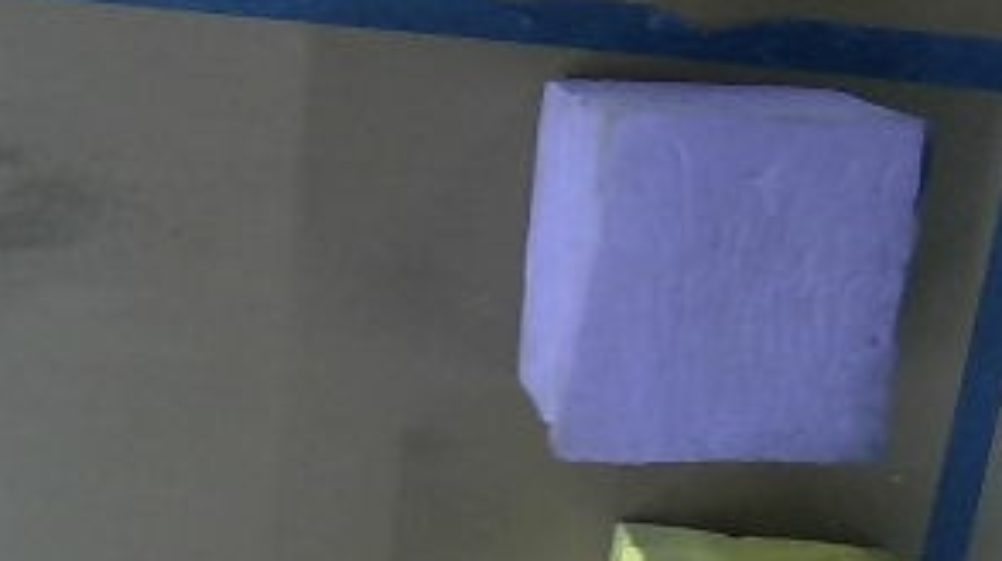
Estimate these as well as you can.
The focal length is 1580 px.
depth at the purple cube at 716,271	27 cm
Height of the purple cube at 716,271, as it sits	6 cm
